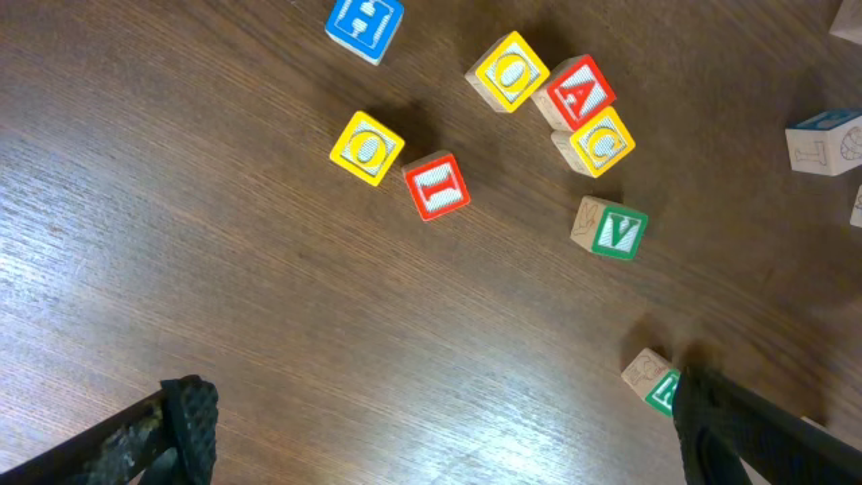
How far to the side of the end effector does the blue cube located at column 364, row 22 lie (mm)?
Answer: left 33mm
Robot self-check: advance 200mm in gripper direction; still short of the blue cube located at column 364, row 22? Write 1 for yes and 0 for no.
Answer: 0
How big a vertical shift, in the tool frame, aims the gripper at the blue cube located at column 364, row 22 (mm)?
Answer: up 76mm
